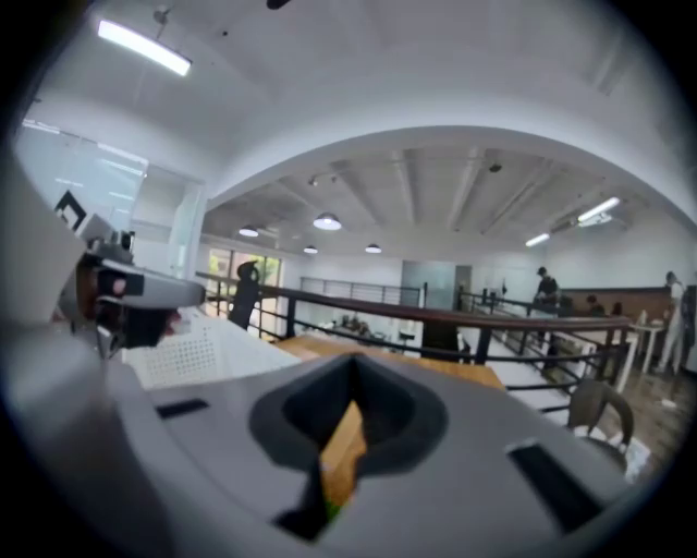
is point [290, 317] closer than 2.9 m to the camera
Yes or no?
Yes
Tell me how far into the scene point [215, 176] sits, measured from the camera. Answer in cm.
195.7 cm
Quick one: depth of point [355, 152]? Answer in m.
1.153 m
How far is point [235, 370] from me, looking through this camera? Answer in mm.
346 mm
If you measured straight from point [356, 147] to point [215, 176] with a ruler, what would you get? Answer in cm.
250.6 cm
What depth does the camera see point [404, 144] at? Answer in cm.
99.4 cm
